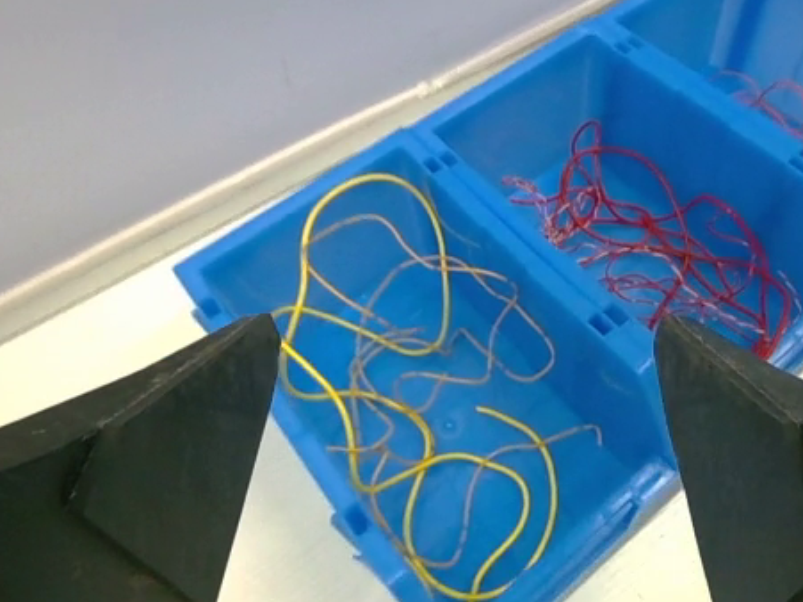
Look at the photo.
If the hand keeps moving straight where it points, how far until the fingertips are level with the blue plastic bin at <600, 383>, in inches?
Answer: 3.5 in
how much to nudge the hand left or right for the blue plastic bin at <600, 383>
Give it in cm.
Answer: right 6.1 cm
